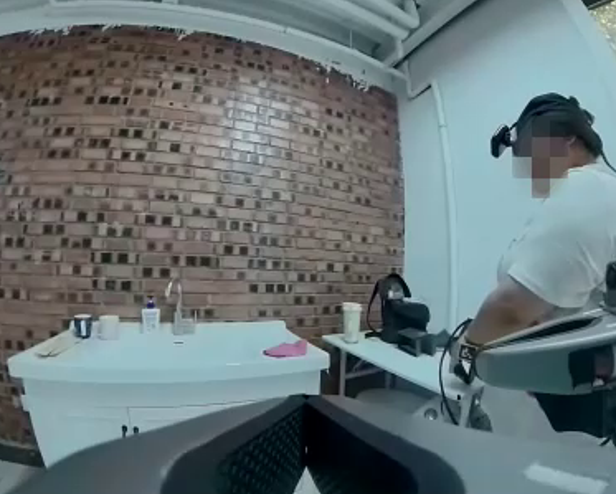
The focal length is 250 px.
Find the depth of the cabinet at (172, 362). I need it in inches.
25.3in
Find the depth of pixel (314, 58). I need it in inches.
59.8in
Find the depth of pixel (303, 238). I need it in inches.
53.4in
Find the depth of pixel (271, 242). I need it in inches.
50.4in
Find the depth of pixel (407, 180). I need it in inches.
67.1in
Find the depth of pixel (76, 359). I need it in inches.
22.1in
